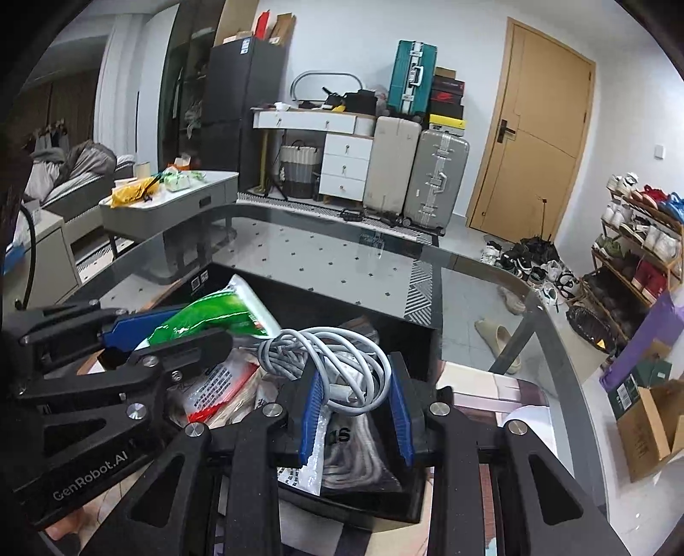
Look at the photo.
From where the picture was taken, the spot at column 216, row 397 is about 12 cm away.
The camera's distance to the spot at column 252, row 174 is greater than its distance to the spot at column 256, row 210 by 149 cm.
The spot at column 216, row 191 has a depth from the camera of 102 cm.
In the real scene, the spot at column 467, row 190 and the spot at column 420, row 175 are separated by 67 cm, point to point.
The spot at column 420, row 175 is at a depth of 162 cm.
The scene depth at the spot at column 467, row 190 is 203 cm.
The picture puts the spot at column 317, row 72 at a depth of 162 cm.
